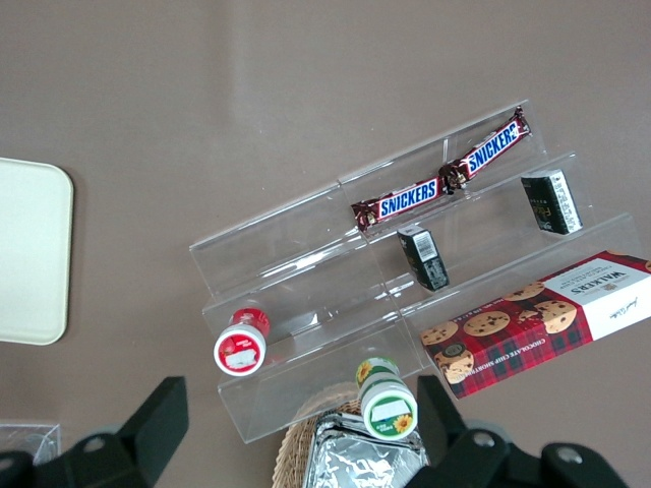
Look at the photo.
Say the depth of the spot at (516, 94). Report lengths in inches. 22.6in
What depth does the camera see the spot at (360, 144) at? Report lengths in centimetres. 56.9cm
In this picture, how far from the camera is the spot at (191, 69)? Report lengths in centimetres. 54.4cm
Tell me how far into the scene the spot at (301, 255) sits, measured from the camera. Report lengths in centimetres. 58.0cm
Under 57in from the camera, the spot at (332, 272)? Yes
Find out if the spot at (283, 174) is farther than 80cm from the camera No
